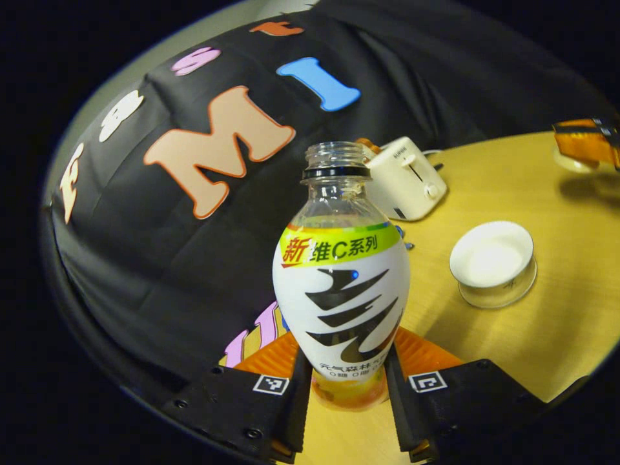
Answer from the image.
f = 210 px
The surface at (351,163) or the surface at (394,206): which one is nearer the camera?
The surface at (351,163).
Of the surface at (270,139) and the surface at (467,248), which sits deeper in the scene?
The surface at (270,139).
Does the surface at (357,245) appear deeper in the image than the surface at (361,97)?
No.
Please report the distance between the lens and the surface at (386,256).
Approximately 6.7 centimetres.
Estimate how far the surface at (351,163) lies from the surface at (270,139) in the physical scene.
Approximately 56.3 centimetres.
Not the pixel distance, the real one: how far is the surface at (394,206) from the surface at (361,97)?
Approximately 49.1 centimetres.
